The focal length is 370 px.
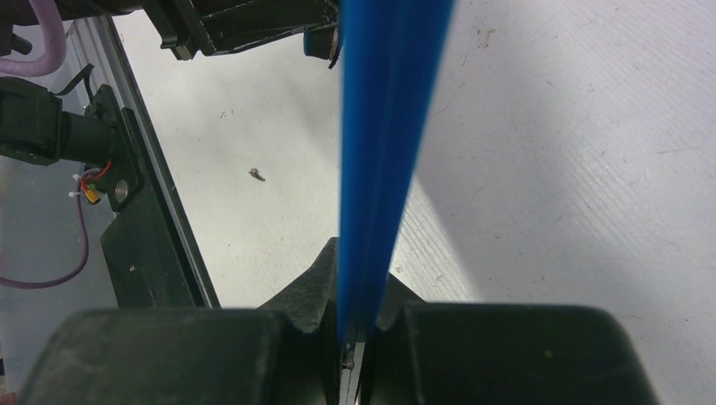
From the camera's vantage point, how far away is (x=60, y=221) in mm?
594

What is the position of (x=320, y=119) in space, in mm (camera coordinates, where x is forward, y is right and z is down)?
(342, -32, -77)

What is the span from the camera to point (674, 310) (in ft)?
0.664

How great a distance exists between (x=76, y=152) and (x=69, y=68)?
26.6cm

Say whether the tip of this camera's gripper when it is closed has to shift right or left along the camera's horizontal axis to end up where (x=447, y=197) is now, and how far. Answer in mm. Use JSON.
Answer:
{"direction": "right", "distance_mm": 72}

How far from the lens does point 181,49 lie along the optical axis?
8.24 inches

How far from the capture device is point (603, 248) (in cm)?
22.2

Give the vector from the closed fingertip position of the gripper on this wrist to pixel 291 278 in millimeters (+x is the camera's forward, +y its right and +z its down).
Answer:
(191, -56, 53)

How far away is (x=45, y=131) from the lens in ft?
1.392

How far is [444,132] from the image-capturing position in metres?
0.281

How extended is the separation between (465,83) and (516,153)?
0.067 m

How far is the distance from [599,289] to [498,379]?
0.238m

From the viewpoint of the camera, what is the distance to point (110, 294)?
1.621 feet

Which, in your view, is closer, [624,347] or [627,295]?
[624,347]

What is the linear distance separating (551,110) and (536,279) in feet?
0.371

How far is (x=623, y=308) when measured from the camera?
214 mm

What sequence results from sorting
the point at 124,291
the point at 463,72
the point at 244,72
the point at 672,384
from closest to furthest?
the point at 672,384 < the point at 463,72 < the point at 244,72 < the point at 124,291

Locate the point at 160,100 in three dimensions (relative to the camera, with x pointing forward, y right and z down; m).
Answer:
(0.482, -0.259, -0.134)

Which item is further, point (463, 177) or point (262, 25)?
point (463, 177)

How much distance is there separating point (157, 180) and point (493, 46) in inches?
16.36

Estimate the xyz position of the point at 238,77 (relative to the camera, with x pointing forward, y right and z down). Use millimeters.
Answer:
(406, -130, -139)

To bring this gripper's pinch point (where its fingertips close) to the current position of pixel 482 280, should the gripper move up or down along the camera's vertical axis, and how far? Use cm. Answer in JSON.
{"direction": "down", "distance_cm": 3.7}

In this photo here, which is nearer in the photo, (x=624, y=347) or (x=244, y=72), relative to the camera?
(x=624, y=347)

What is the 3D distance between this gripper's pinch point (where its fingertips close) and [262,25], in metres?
0.151

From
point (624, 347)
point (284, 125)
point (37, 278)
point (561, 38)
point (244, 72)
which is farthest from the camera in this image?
point (37, 278)

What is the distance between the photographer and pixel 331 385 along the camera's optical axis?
8.6 centimetres

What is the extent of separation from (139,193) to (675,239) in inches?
21.10
